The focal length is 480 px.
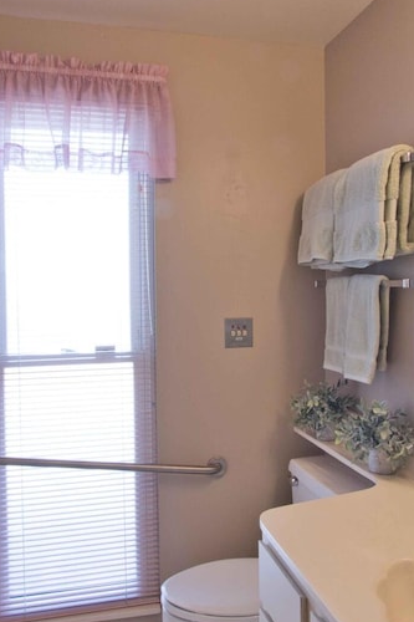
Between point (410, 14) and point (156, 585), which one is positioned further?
point (156, 585)

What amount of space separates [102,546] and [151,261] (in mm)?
1122

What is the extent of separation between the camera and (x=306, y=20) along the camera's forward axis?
1768 millimetres

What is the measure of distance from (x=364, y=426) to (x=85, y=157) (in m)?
1.33

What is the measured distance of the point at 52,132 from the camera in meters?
1.70

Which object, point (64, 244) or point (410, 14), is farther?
point (64, 244)

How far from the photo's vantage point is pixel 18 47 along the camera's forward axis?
172cm

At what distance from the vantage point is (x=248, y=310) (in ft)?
6.42

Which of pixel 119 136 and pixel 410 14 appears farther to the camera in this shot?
pixel 119 136

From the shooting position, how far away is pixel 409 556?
1038mm

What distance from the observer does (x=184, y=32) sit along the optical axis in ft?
6.04

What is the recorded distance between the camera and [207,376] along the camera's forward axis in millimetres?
1928

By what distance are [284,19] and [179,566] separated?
7.05ft

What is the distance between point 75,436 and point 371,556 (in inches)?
45.6

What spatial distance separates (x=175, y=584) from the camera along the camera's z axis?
1.68 m

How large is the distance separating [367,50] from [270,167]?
53cm

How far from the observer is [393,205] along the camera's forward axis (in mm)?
1413

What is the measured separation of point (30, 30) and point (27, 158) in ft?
1.58

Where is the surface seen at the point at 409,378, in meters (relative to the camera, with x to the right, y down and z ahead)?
(0.64, 0.21, 1.52)

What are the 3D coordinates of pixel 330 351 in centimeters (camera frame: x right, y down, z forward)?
(47, 15, 183)

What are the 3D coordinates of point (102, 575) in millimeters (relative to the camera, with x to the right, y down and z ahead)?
(-406, 1022, 1877)
